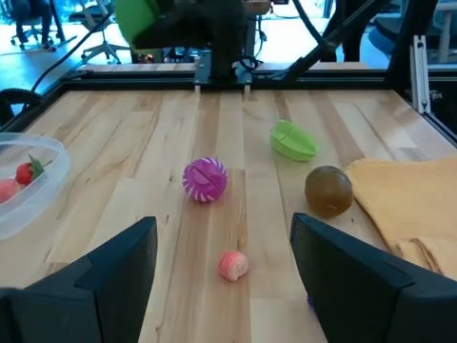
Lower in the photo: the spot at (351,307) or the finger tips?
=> The spot at (351,307).
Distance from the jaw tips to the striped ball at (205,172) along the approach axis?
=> 250 mm.
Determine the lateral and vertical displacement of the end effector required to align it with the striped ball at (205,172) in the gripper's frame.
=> Right: 2 mm / down: 68 mm.
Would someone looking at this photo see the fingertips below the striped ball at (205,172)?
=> Yes.
